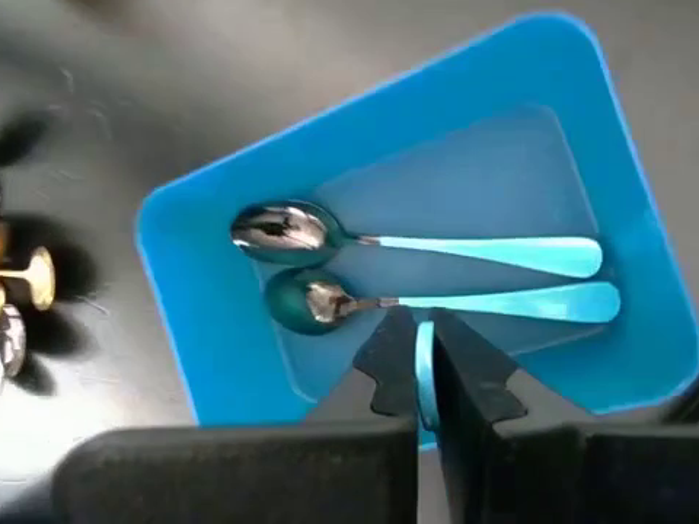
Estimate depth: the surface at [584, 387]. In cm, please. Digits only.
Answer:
18.1
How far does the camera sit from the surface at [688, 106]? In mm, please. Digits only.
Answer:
192
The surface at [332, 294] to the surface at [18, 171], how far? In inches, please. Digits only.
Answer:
9.7
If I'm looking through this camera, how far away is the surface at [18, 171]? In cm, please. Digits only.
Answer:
33.0
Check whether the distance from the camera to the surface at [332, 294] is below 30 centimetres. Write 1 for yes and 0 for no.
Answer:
1
